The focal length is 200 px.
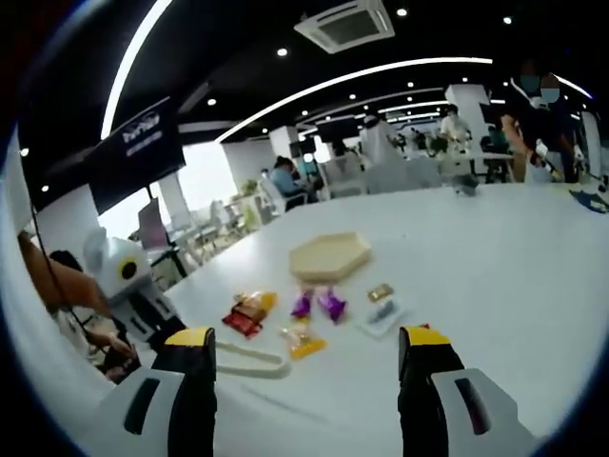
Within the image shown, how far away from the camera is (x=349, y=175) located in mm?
2173

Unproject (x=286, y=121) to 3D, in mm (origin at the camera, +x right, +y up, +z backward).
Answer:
(-675, 3583, -5571)

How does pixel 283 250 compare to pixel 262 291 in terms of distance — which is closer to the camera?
pixel 262 291

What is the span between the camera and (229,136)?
16.798 feet

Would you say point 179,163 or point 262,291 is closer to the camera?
point 262,291

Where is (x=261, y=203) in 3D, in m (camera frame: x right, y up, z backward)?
(-0.962, 0.661, -3.999)

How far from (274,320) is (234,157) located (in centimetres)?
603.9

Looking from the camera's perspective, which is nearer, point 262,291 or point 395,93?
point 262,291

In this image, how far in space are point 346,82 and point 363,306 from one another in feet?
16.865

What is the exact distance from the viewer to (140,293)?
175 millimetres

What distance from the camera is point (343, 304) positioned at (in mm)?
302

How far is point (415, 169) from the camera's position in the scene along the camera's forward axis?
1073mm

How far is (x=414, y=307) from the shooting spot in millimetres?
270

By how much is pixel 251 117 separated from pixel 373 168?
4288mm

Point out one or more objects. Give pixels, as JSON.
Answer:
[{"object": "black hanging sign panel", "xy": [136, 152]}]

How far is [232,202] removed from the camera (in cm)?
432.3

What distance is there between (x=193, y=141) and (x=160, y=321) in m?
5.632

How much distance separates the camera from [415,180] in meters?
1.081
